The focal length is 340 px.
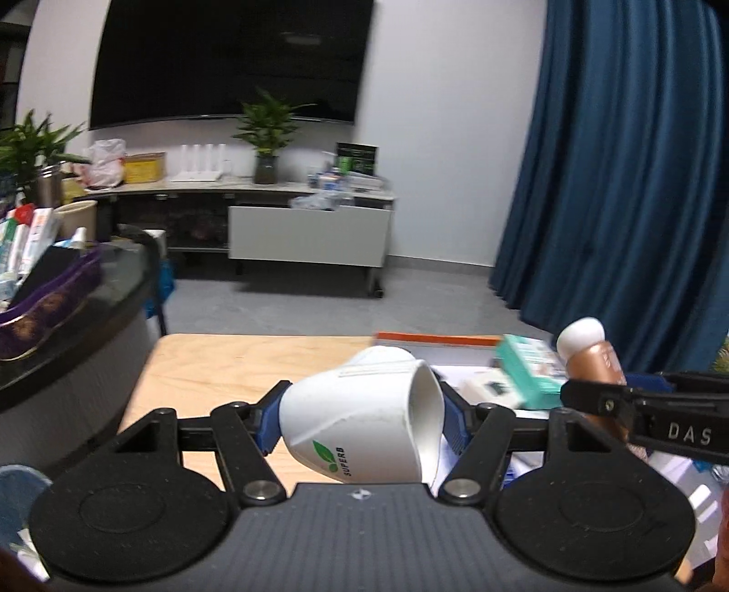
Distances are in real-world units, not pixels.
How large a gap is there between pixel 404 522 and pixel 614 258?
1.393 m

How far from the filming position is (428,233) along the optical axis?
1807 millimetres

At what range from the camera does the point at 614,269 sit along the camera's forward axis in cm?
103.7

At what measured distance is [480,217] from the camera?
1.772 m

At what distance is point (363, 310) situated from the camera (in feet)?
4.633

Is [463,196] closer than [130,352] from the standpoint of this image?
No

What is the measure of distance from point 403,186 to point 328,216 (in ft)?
2.062

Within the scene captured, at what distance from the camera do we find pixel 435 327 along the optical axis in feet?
4.520

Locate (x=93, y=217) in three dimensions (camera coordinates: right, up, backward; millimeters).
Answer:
(-496, 173, -459)

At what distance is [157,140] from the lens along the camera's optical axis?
129.6 centimetres

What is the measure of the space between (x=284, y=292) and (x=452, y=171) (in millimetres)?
1049

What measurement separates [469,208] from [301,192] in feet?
3.143

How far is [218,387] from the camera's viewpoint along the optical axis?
371mm

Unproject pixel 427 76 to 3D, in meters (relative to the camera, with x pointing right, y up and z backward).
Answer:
(0.310, 1.151, -1.352)

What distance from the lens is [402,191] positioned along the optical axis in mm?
1667

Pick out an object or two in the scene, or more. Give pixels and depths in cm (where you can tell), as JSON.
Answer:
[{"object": "wooden table", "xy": [218, 369], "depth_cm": 39.9}, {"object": "white cup", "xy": [359, 423], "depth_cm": 10.2}, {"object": "purple box", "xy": [49, 296]}, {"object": "dark round counter", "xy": [114, 296], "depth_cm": 39.6}]

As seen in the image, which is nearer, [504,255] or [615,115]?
[615,115]

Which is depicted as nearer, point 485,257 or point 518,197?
point 518,197
